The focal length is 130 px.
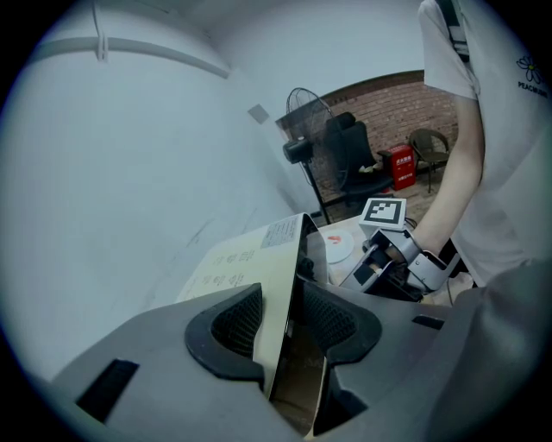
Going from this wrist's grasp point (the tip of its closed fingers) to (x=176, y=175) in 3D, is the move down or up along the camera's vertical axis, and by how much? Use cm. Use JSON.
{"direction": "up", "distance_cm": 20.9}

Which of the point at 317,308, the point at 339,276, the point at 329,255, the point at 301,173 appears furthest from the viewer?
the point at 301,173

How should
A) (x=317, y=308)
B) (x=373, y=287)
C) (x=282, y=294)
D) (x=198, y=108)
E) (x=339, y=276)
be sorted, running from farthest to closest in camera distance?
(x=198, y=108) → (x=339, y=276) → (x=373, y=287) → (x=282, y=294) → (x=317, y=308)

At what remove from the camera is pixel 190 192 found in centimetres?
41.9

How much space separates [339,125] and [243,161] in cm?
90.7

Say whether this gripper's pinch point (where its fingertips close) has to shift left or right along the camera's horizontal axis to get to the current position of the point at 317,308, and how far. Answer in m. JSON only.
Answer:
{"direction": "right", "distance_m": 0.019}

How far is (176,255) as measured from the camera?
32.2 centimetres

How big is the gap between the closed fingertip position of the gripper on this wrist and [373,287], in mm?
127

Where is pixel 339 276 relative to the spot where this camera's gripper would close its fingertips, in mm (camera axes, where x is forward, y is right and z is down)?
(230, 166, 113)

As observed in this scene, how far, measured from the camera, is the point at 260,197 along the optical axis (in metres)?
0.81

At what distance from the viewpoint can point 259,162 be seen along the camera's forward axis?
2.983ft

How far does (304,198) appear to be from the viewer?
4.634 feet

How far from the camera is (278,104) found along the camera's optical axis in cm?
93.4

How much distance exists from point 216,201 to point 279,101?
1.08 m

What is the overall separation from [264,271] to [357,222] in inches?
17.62

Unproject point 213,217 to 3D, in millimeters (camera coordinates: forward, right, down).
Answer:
(482, -259, -8)

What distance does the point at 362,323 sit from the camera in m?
0.04

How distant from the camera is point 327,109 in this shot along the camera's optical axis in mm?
927

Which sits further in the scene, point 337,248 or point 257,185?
point 257,185

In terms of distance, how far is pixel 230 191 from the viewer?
60.2 centimetres

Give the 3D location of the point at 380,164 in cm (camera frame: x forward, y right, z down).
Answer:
(103.2, 99.5, -53.8)

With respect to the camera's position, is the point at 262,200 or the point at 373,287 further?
the point at 262,200

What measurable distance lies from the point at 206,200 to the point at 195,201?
0.05m

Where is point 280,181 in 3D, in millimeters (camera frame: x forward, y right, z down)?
(1138, 14, -336)

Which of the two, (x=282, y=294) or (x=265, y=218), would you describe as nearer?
(x=282, y=294)

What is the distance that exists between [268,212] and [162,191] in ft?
1.94

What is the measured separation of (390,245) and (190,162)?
2.125ft
